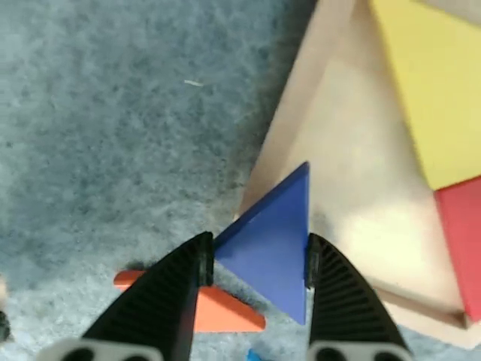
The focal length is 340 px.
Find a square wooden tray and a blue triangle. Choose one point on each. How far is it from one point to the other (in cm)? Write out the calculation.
Square wooden tray: at (289, 131), depth ≈ 11.7 cm
Blue triangle: at (282, 218), depth ≈ 11.0 cm
Offset in the image plane ≈ 2.9 cm
Depth offset = 11.7 - 11.0 = 0.7 cm
Total distance = √(offset in the image plane² + depth offset²) = √(2.9² + 0.7²) = 3.0 cm
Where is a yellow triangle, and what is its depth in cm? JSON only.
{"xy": [436, 98], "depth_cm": 10.6}
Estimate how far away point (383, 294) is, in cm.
14.8
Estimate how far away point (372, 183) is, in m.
0.130
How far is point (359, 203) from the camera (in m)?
0.134
